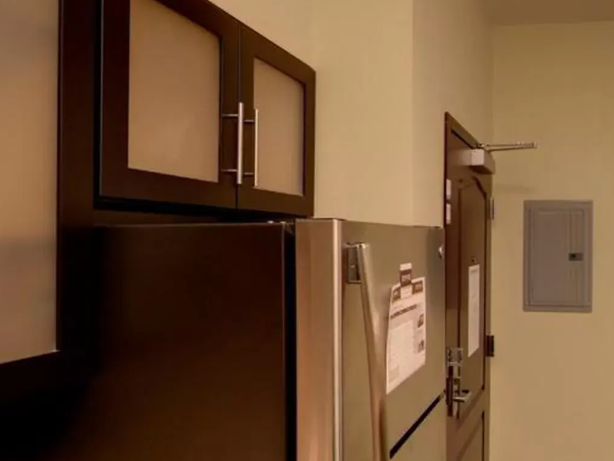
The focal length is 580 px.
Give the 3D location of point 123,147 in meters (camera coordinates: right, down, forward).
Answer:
(-0.27, -0.14, 1.18)

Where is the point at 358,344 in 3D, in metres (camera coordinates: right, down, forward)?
(0.11, 0.20, 1.03)

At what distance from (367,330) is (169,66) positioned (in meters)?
0.67

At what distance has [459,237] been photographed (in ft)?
7.90

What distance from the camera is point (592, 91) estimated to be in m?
2.93

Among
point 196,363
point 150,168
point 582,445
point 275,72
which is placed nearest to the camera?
point 196,363

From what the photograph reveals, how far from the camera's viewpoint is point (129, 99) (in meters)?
1.21

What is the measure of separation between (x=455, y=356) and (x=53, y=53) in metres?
1.77

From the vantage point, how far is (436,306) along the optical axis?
60.3 inches

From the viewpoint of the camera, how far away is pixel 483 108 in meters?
2.99

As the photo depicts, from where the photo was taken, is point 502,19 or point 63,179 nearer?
point 63,179

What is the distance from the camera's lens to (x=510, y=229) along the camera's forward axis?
10.3 ft

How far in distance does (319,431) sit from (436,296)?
2.15 ft

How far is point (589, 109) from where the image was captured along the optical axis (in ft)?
9.65

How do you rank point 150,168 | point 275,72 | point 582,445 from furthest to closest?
point 582,445 > point 275,72 > point 150,168

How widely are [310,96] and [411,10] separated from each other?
404 millimetres

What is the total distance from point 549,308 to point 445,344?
5.26ft

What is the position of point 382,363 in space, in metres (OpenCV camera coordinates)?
(0.15, 0.24, 1.05)

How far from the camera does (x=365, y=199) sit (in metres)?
1.83

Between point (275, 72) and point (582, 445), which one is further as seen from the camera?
point (582, 445)

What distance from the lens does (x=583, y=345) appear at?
115 inches

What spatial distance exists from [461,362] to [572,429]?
3.52 ft

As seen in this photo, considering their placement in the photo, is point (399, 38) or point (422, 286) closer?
point (422, 286)
